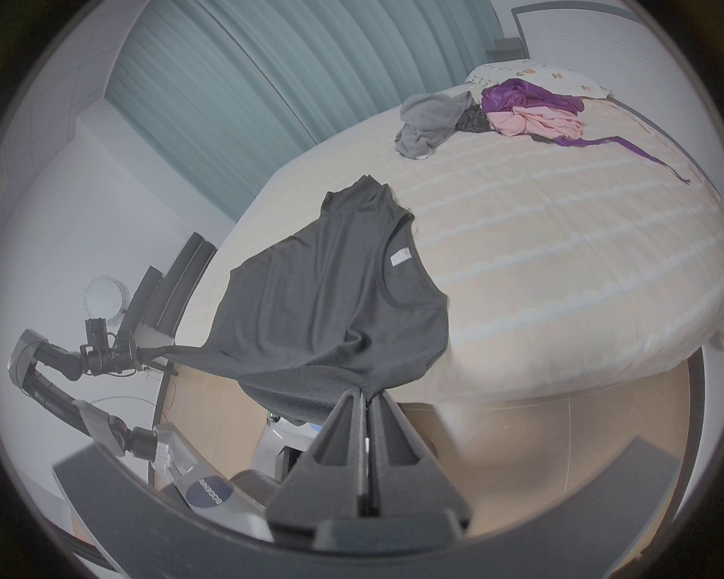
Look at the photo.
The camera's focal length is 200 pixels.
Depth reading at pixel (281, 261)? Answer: 454 mm
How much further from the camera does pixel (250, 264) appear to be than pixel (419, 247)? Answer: 268 mm
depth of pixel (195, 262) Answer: 1840 mm
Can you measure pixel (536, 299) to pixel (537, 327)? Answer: 32 mm
